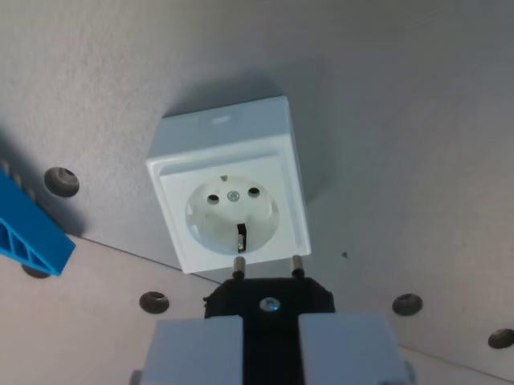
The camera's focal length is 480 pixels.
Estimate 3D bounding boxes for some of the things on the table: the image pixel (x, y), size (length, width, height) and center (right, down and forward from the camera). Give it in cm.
- white power socket: [226, 182], [6.0, 5.9, 5.2], [-1.0, -0.6, 22.6] cm

